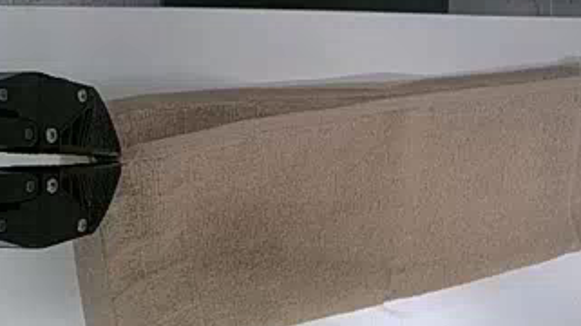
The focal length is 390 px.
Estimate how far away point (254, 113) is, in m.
0.257
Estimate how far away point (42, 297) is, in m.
0.241
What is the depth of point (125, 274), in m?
0.244
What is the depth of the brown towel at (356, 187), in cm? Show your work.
Actual size ≈ 16.6 cm
Opposite edges: (344, 86), (371, 304)
Apparent size = √((371 - 344)² + (304 - 86)²) = 220 px
Distance from the camera = focal length × actual size / apparent size = 390 × 16.6 / 220 = 29.4 cm
